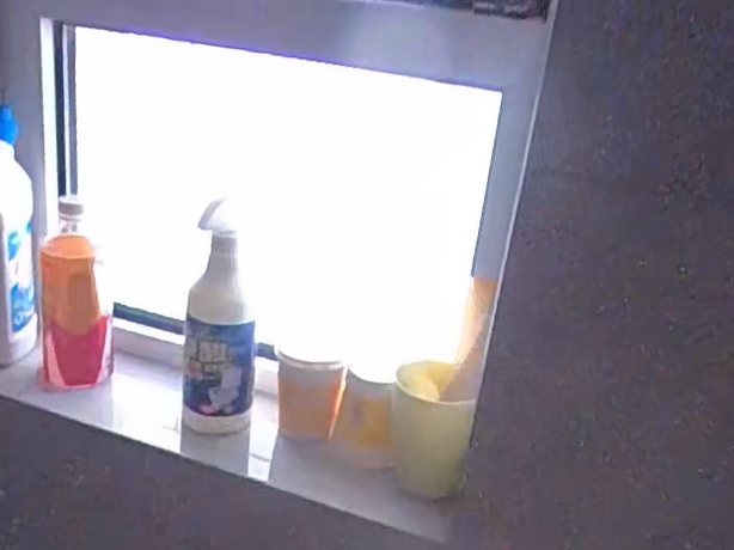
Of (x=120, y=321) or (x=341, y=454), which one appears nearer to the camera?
(x=341, y=454)

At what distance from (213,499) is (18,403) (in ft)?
0.644

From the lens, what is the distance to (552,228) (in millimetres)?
505

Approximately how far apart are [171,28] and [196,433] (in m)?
0.323

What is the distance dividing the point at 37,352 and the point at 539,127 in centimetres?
49.5

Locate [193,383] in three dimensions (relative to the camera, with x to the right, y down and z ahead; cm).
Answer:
(-14.1, 8.8, 59.6)

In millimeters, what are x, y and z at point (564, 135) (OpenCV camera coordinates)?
(130, -91, 480)

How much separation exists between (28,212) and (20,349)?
133mm

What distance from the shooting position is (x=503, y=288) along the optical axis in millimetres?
531

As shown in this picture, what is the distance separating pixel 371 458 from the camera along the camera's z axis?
583 millimetres

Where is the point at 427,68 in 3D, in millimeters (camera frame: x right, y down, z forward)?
(40, -135, 480)

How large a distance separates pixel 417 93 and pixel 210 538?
0.374 meters

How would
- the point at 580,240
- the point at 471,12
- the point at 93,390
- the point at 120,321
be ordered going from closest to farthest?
the point at 471,12
the point at 580,240
the point at 93,390
the point at 120,321

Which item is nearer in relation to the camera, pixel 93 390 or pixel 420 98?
pixel 420 98

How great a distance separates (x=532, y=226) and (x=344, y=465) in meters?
0.241

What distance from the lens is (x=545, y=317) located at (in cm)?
52.3

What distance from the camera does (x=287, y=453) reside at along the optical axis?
0.601 metres

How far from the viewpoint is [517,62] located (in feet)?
1.626

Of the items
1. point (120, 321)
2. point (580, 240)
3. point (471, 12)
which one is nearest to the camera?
point (471, 12)

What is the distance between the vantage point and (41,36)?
1.957 feet

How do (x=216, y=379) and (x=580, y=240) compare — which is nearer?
(x=580, y=240)

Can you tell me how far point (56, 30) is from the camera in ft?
1.923

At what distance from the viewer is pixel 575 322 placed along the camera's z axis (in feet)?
1.687
